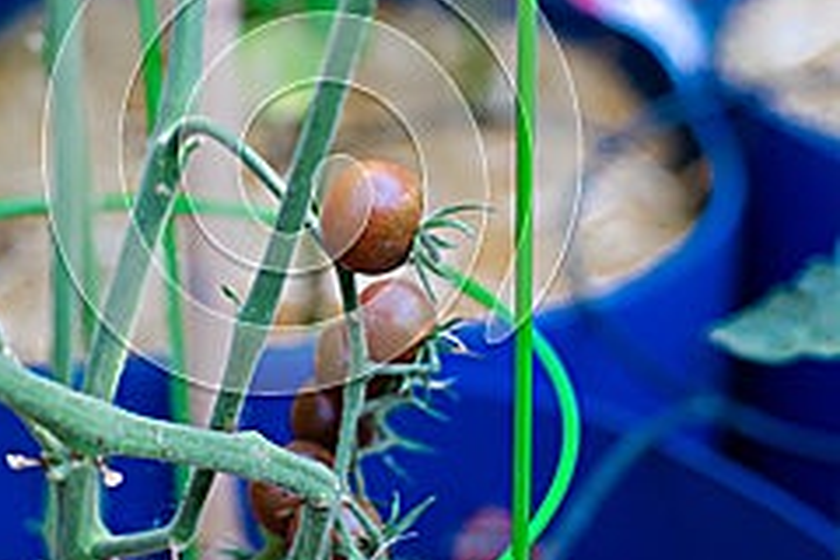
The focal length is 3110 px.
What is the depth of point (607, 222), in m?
1.321
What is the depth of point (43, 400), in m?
0.661
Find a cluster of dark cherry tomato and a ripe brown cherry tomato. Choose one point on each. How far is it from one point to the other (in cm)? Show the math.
Cluster of dark cherry tomato: at (320, 407), depth ≈ 78.0 cm
Ripe brown cherry tomato: at (383, 330), depth ≈ 73.7 cm
Gap across the image ≈ 2.7 cm
Depth gap = 78.0 − 73.7 = 4.3 cm
Straight-line distance = √(gap across the image² + depth gap²) = √(2.7² + 4.3²) = 5.1 cm
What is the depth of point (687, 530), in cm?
99.7
